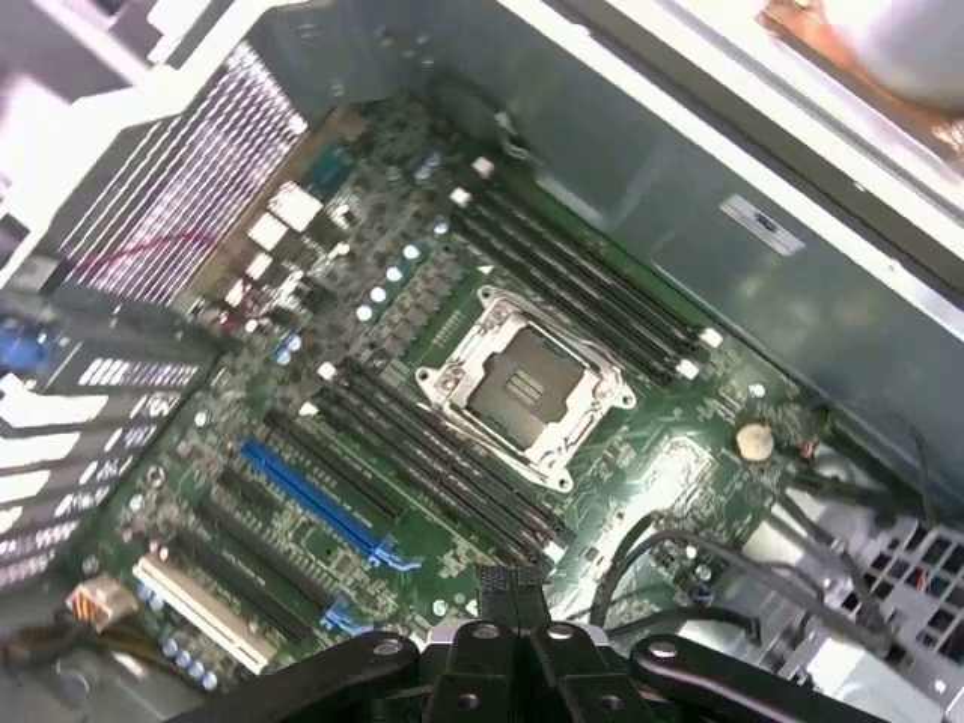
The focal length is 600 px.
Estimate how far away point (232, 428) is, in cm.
32.3
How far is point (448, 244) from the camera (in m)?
0.324
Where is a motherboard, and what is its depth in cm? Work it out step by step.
Position in the image: (454, 384)
Edges: (237, 681), (608, 241)
Apparent size = sqrt((608 - 237)**2 + (681 - 241)**2) = 576 px
Real size ~ 30.9 cm
Distance from the camera = focal length * real size / apparent size = 600 * 30.9 / 576 = 32.2 cm
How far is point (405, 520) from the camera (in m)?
0.318
